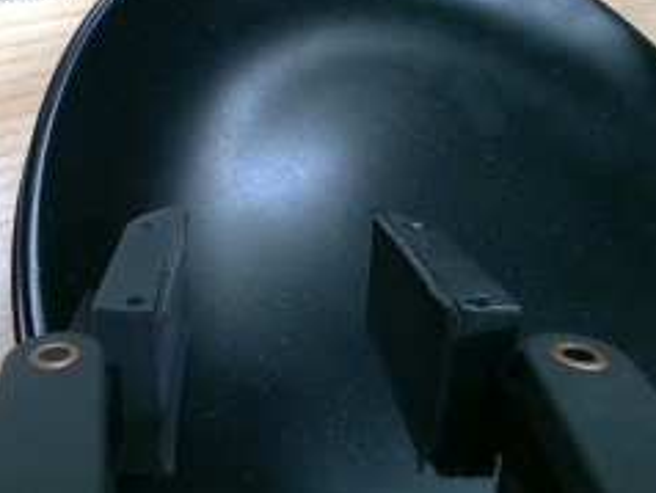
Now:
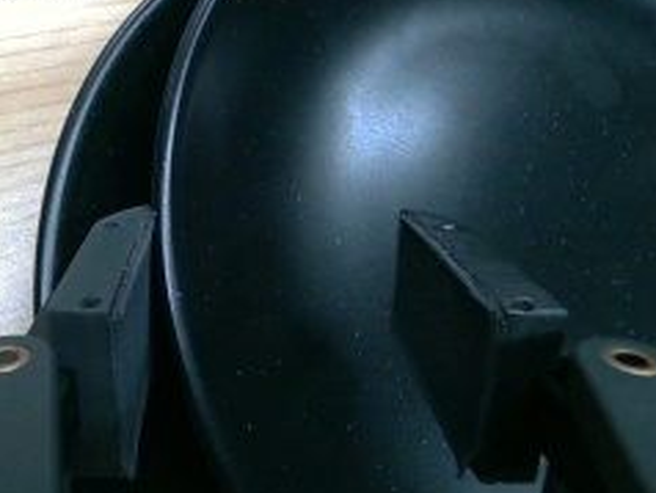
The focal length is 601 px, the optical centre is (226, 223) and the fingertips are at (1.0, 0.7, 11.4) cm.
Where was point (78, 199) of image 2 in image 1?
[50, 207]
